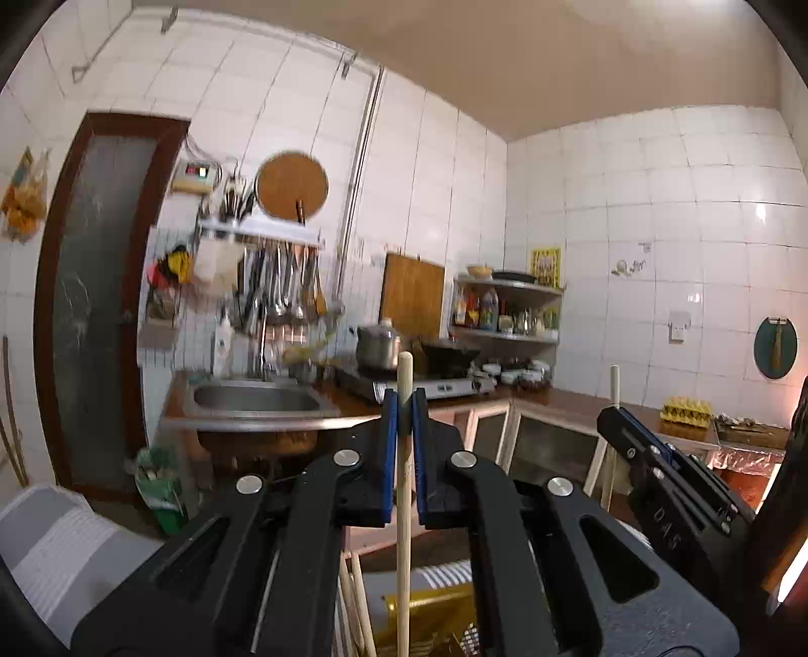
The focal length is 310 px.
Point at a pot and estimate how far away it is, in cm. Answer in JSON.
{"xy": [376, 346], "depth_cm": 125.2}
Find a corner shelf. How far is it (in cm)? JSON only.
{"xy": [508, 309], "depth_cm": 198.3}
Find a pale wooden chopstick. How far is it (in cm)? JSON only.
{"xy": [404, 501], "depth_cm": 10.5}
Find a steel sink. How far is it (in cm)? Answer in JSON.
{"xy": [258, 400], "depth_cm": 98.2}
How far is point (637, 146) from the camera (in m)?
1.390
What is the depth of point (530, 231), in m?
2.126
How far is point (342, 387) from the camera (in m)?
1.309
